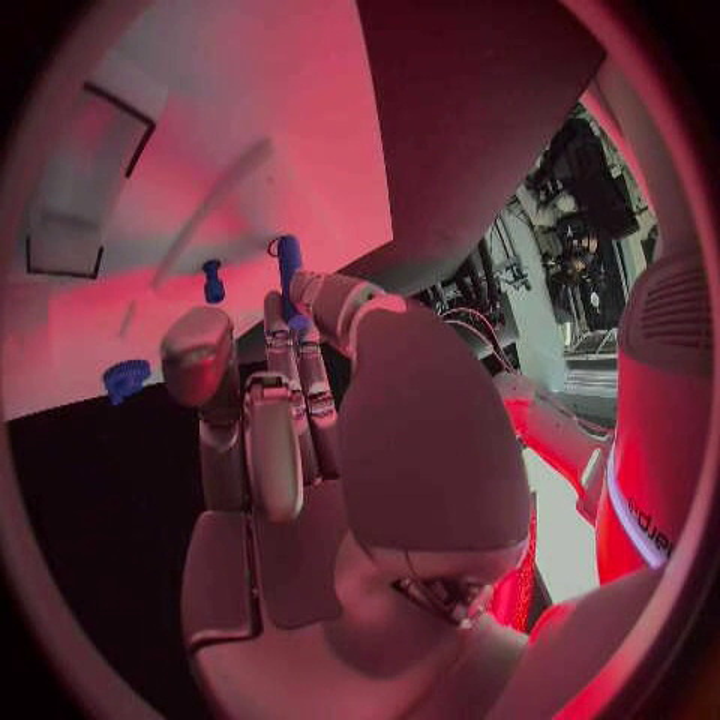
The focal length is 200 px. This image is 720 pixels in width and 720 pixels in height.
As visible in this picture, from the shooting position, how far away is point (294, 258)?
0.125 metres

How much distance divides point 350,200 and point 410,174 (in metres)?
0.050

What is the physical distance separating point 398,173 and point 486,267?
0.538m

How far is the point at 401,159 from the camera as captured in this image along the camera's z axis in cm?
10.9

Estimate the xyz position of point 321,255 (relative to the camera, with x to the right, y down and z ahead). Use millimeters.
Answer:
(-32, -78, 181)

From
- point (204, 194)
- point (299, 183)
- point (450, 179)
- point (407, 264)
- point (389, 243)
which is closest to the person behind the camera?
point (204, 194)

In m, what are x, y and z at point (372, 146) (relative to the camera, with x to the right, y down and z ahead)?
(0.010, -0.099, 0.092)

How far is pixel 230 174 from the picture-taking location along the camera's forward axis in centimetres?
6.9

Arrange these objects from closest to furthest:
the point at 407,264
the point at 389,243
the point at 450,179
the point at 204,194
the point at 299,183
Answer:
1. the point at 204,194
2. the point at 299,183
3. the point at 450,179
4. the point at 389,243
5. the point at 407,264

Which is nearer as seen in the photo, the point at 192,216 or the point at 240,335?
the point at 192,216

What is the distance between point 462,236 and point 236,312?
350 mm

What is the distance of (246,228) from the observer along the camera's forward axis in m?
0.103

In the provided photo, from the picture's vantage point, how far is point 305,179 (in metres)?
0.096

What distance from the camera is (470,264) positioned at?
47.2cm

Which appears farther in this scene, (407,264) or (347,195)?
(407,264)

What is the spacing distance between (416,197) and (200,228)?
0.555 ft

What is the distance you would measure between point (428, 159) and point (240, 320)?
227 millimetres

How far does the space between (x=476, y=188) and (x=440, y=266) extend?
0.259 meters

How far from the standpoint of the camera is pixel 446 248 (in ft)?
1.059

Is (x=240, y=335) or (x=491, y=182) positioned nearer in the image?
(x=491, y=182)

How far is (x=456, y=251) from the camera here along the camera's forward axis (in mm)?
356

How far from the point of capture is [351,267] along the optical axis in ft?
0.794

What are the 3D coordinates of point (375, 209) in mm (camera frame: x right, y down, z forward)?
(18, -100, 152)
